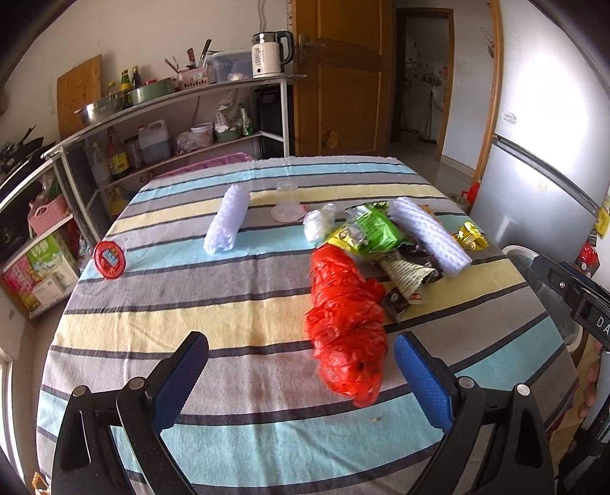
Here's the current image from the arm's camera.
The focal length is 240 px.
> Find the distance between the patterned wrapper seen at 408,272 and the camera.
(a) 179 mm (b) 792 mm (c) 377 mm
(a) 179 mm
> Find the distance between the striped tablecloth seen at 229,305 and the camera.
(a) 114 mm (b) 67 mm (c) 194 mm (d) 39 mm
(c) 194 mm
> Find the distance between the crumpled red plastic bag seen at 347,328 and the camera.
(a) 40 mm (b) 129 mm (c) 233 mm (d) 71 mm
(b) 129 mm
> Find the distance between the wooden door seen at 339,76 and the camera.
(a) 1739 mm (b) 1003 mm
(b) 1003 mm
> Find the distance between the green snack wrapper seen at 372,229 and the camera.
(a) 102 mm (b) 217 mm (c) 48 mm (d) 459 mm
(b) 217 mm
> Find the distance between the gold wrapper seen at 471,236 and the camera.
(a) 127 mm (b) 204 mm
(b) 204 mm
